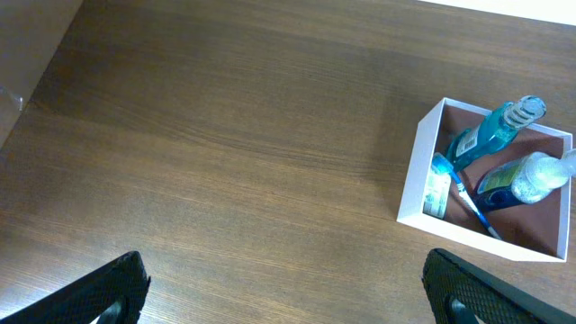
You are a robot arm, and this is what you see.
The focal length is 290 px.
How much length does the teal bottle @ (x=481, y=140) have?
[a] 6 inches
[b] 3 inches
[a] 6 inches
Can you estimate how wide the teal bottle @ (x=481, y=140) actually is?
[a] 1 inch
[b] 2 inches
[b] 2 inches
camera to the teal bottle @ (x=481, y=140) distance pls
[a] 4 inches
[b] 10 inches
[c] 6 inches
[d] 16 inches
[d] 16 inches
